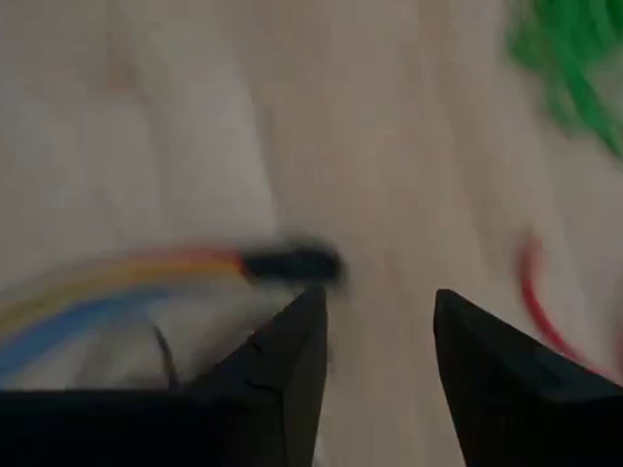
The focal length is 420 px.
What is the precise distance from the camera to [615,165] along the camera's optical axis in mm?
195

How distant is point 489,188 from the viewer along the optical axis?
18.8cm

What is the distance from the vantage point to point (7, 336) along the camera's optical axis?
0.164 meters

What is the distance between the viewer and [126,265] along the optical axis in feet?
0.562

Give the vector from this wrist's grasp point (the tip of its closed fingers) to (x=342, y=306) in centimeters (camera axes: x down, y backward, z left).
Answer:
(1.2, -6.8, 0.5)

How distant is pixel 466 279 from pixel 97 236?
15.4 centimetres

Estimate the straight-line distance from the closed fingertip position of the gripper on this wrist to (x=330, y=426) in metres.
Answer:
0.086

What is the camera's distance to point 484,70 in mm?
195

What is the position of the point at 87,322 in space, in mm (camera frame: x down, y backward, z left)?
(34, -167, 86)

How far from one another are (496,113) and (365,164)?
0.069 m

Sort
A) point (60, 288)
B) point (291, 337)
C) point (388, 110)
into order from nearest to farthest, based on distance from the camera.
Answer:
point (291, 337), point (60, 288), point (388, 110)

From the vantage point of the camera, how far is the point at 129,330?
0.168 meters

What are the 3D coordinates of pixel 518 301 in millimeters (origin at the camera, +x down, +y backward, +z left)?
(30, -182, -92)

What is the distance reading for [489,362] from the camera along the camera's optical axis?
68 millimetres

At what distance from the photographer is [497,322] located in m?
0.078

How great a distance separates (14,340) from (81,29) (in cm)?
12.8

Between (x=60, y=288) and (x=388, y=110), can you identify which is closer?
(x=60, y=288)

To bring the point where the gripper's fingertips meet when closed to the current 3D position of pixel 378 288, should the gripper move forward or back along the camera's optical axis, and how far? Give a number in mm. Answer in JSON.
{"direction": "forward", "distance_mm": 70}

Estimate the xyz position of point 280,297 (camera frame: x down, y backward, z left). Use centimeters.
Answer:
(2.6, -17.4, 1.2)

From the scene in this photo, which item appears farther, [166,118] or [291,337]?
[166,118]

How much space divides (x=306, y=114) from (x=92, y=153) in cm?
8.9

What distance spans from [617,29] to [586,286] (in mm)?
129

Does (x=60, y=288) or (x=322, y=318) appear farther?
(x=60, y=288)

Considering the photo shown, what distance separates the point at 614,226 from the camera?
0.627 ft

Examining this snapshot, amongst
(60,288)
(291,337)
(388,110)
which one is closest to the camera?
(291,337)

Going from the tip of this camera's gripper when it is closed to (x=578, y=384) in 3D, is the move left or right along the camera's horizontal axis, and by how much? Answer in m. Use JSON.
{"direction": "right", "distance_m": 0.019}
